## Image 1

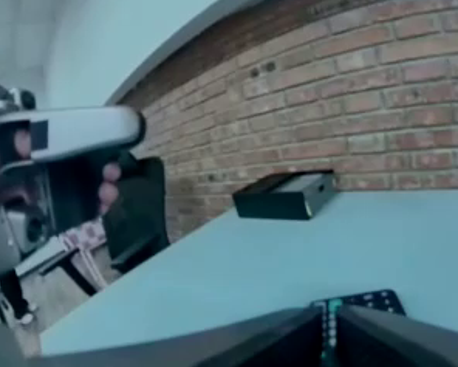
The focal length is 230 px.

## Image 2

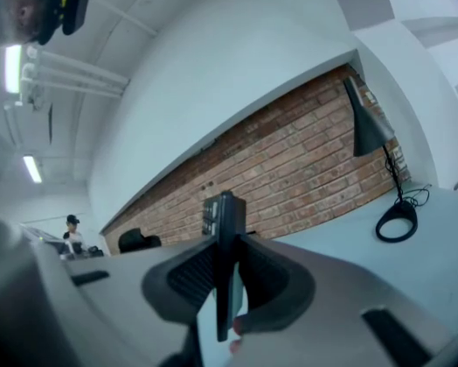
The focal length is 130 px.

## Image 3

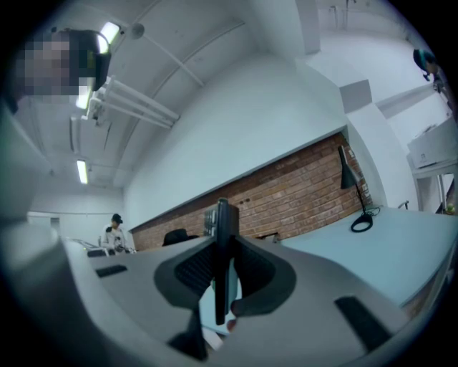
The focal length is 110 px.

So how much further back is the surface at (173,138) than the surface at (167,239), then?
~47.2 cm
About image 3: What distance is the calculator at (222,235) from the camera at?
~9.3 cm
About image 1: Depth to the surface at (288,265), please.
~39.6 cm
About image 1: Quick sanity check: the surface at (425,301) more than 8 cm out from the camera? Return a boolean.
true
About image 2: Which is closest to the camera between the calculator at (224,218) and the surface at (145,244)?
the calculator at (224,218)
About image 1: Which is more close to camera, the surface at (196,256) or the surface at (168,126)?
the surface at (196,256)
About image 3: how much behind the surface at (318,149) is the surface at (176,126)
~74.3 cm
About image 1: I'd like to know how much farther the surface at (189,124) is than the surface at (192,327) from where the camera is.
~77.5 cm
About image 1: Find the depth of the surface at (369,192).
~57.4 cm
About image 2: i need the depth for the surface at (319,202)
~55.1 cm
